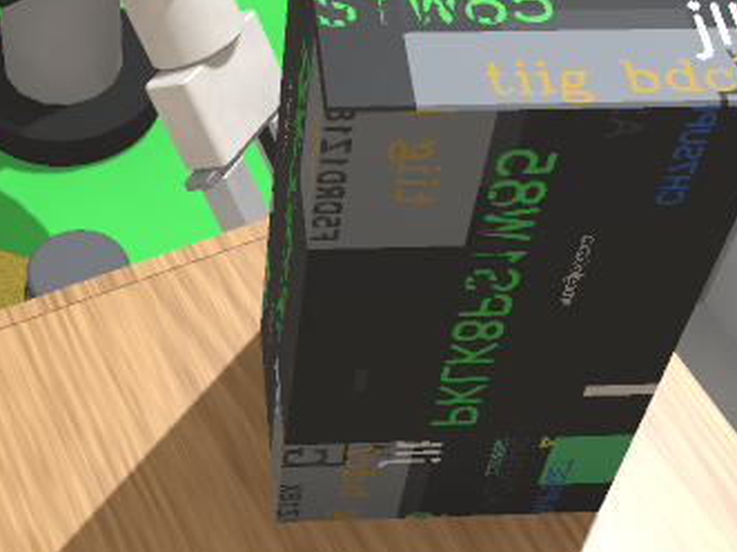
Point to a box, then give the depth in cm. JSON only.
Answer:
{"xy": [497, 190], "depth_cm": 30.6}

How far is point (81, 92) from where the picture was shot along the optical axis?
39.17 inches

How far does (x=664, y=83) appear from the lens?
29.3cm

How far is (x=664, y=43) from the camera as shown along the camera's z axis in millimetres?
299

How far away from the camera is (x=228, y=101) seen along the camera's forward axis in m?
0.774
